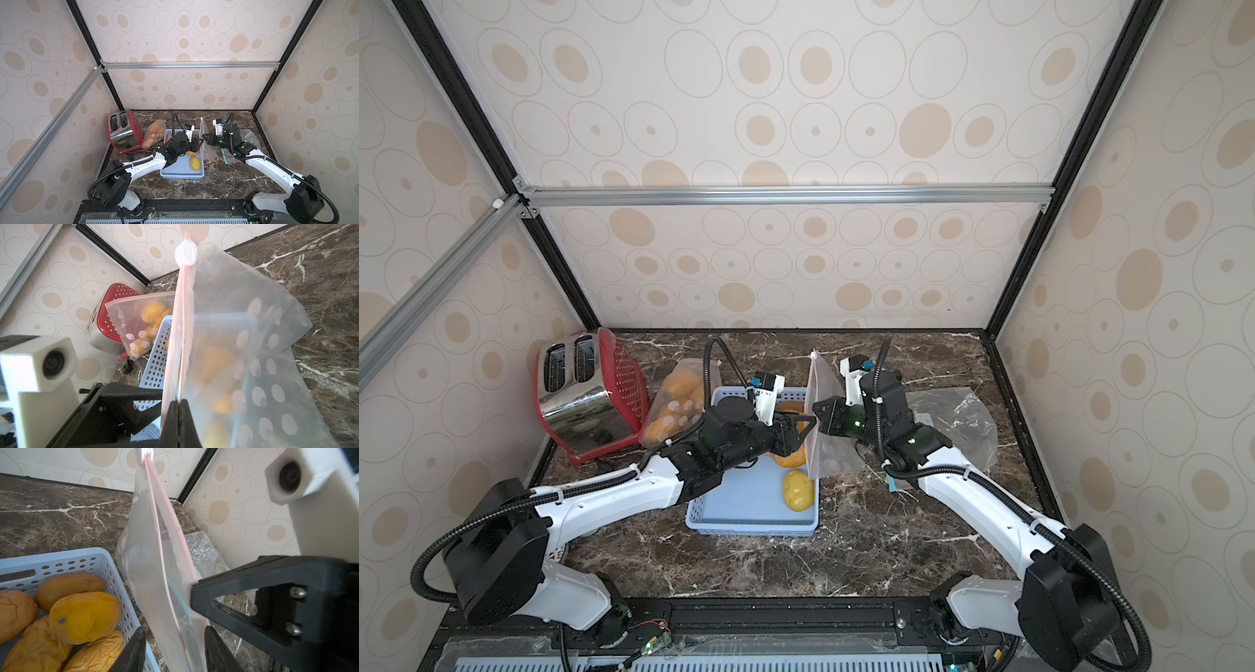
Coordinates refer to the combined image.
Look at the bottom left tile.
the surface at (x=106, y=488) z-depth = 18.0 inches
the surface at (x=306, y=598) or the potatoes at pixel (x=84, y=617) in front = The surface at (x=306, y=598)
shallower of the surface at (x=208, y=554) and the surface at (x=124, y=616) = The surface at (x=124, y=616)
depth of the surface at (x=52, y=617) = 5.5 inches
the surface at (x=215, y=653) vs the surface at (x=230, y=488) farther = The surface at (x=230, y=488)
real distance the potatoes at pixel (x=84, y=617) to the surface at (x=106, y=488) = 18.0 inches
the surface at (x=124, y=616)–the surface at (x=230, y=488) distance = 24.6 inches
